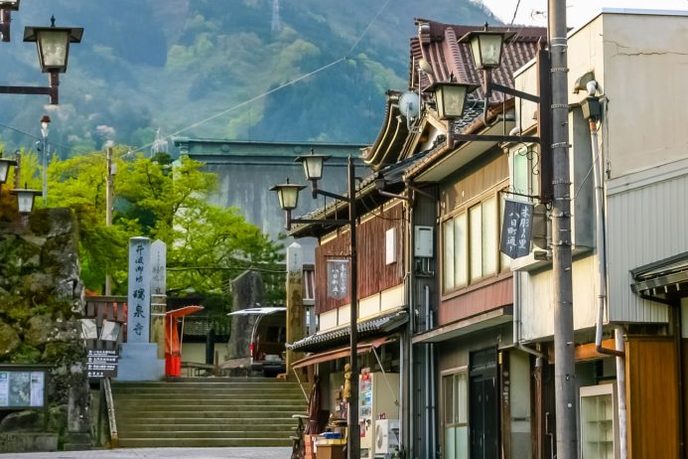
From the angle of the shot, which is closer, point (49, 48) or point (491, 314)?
point (49, 48)

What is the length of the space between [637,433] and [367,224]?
52.6ft

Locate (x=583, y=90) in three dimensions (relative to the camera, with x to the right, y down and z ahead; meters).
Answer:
(3.32, -1.92, 18.08)

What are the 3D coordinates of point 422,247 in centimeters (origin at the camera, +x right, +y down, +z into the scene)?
(165, 39, 2732)

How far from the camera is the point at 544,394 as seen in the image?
21.1m

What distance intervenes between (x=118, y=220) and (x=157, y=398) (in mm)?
23743

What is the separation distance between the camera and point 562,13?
1666cm

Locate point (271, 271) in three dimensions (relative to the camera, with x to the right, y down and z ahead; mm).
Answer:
(-3790, 2208, 67989)

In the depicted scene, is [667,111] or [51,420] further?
[51,420]

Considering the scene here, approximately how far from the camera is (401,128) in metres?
31.5

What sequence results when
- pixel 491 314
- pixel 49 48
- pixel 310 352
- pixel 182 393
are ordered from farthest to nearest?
pixel 182 393
pixel 310 352
pixel 491 314
pixel 49 48

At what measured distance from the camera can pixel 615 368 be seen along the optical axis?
1864cm

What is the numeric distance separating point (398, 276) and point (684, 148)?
472 inches

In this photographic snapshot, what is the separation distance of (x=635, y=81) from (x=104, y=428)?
29787 mm

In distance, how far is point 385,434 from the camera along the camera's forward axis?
27.8 metres

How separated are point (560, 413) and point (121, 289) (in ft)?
188

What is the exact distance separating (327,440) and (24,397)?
13723 mm

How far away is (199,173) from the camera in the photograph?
225 feet

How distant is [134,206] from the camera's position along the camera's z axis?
76.1 metres

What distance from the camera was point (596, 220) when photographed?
1760 cm

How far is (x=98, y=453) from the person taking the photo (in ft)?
125

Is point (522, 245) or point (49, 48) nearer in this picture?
point (49, 48)

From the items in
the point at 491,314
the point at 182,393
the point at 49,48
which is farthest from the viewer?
the point at 182,393
